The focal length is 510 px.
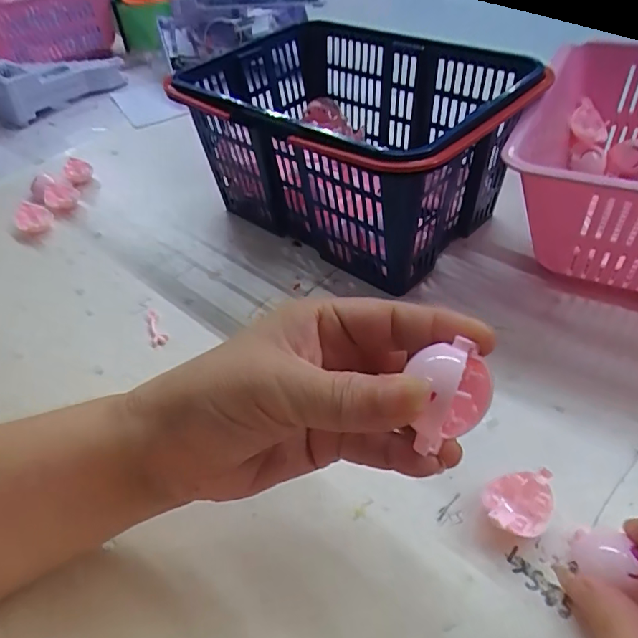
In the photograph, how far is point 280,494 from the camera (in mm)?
259

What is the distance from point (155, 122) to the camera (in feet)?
1.97

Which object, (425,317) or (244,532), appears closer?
(425,317)

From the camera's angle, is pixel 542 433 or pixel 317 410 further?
pixel 542 433

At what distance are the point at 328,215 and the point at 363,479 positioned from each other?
17.7cm

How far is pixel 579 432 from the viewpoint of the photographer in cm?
27.0

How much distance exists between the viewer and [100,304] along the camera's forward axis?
1.245ft

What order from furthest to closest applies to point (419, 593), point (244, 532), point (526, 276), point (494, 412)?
point (526, 276), point (494, 412), point (244, 532), point (419, 593)

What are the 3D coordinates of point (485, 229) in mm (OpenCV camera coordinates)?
(130, -70, 401)

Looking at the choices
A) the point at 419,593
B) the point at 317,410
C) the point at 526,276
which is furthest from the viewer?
the point at 526,276

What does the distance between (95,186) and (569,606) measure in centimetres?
49.7

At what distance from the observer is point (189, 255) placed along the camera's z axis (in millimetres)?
402

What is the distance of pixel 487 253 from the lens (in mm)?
377

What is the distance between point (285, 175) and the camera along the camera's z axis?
1.188ft

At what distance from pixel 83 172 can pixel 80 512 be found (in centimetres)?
40.7

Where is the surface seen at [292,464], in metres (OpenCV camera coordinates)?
(-0.011, 0.060, 0.212)

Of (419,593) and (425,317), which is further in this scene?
(419,593)

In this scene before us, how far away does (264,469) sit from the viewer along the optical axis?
204 mm

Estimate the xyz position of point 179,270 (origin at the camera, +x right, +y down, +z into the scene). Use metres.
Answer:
(-0.107, -0.037, 0.392)

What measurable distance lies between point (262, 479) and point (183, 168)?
0.36 metres

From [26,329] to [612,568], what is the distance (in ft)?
1.32

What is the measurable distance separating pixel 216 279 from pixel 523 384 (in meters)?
0.23

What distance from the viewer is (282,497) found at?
0.848ft
